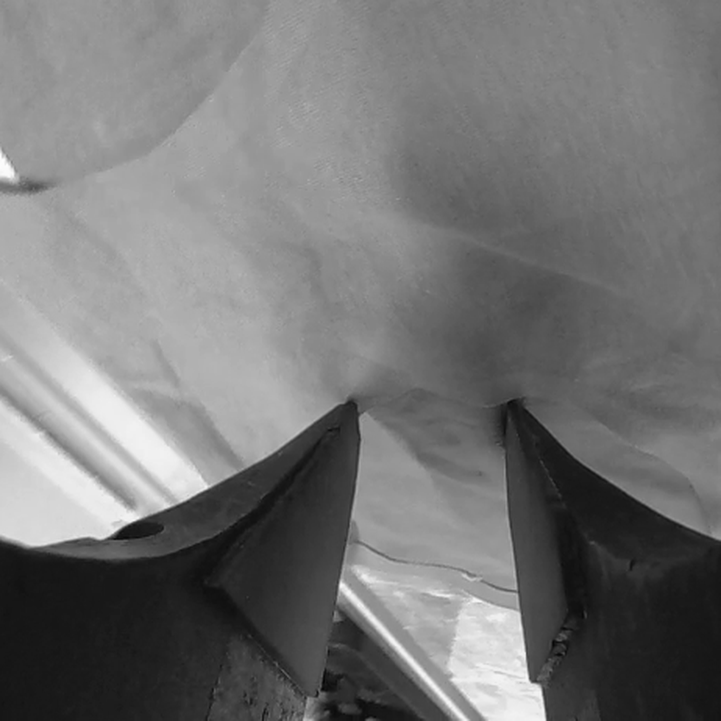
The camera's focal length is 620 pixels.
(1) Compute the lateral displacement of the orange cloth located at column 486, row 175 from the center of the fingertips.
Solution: right: 1 cm
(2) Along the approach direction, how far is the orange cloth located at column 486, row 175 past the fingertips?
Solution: around 1 cm
